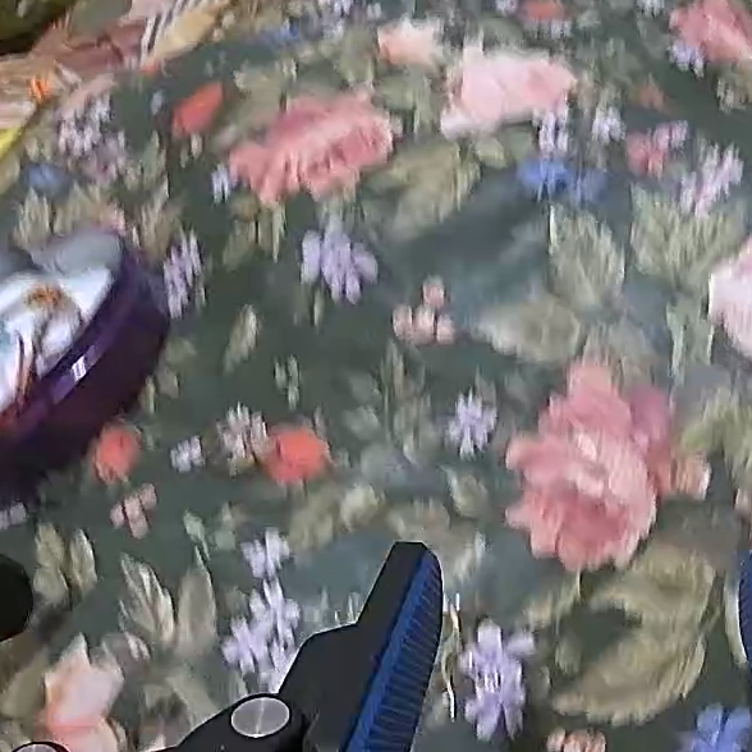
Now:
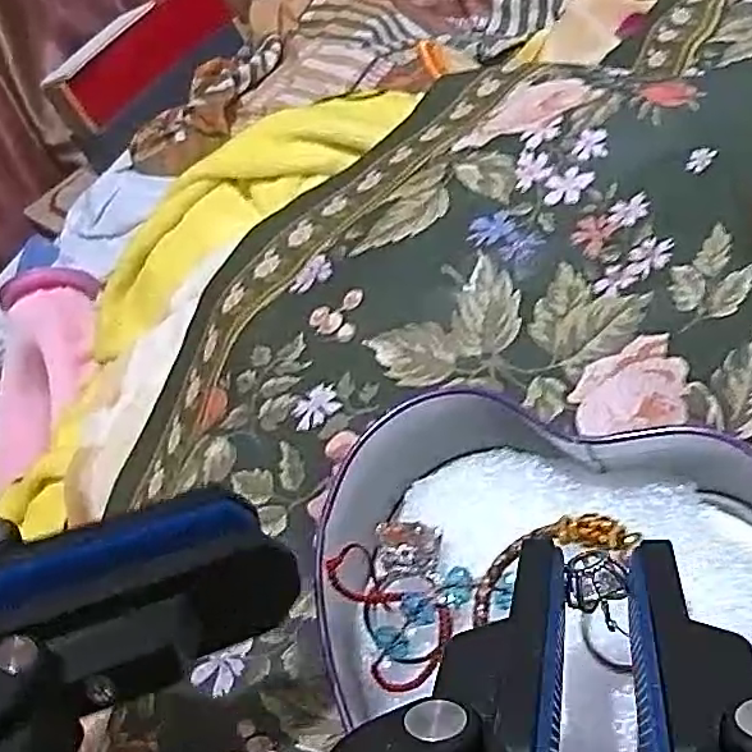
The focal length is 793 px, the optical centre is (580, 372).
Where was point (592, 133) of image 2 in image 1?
[102, 105]
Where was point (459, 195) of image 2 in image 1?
[25, 164]
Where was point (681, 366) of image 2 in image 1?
[121, 219]
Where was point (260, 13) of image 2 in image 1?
out of view
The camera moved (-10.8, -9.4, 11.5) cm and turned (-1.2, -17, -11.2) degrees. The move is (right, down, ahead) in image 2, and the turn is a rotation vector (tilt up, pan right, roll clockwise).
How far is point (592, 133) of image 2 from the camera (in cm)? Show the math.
In image 1: (102, 105)
Lens distortion: too large to triangulate
Depth ≈ 26.3 cm
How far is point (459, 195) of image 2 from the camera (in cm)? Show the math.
In image 1: (25, 164)
Lens distortion: too large to triangulate
Depth ≈ 26.1 cm
